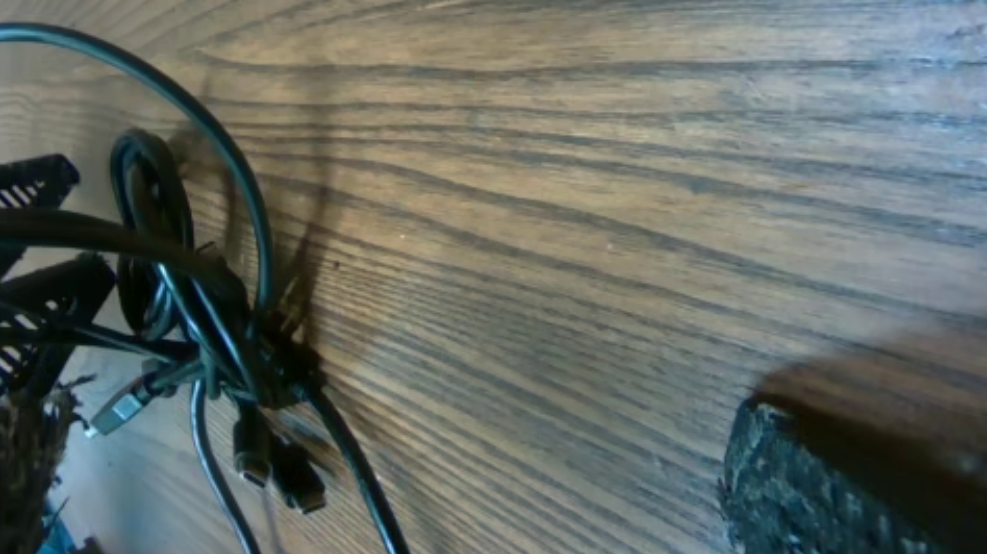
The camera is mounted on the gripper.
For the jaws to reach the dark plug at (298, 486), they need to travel 31 mm to the left, 95 mm down and 73 mm forward.
